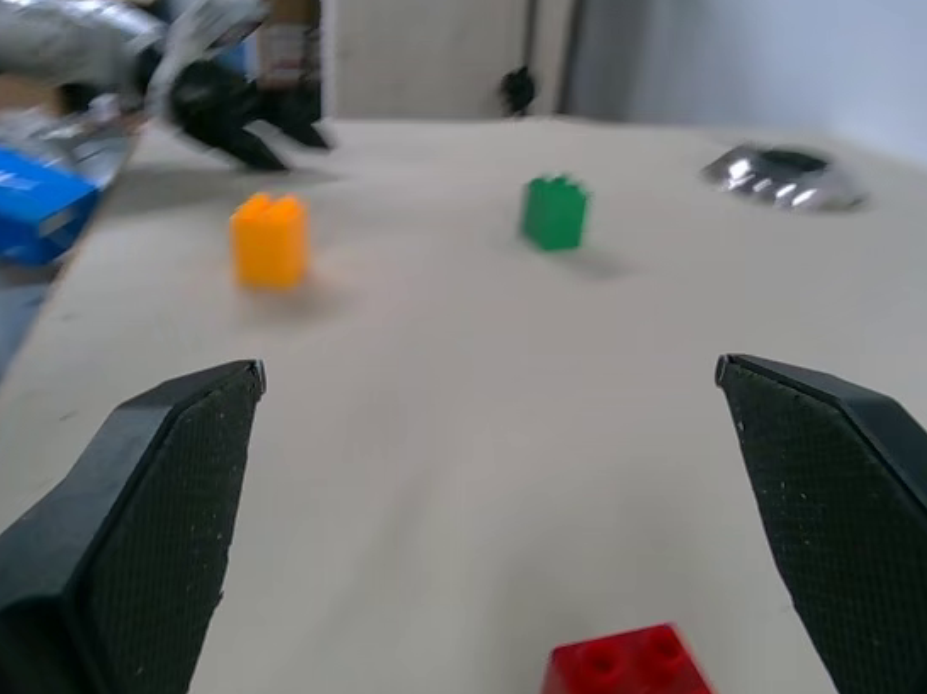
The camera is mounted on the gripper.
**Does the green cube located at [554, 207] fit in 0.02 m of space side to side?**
no

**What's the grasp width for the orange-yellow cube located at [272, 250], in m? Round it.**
0.04 m

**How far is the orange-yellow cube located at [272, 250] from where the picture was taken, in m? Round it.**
0.37 m

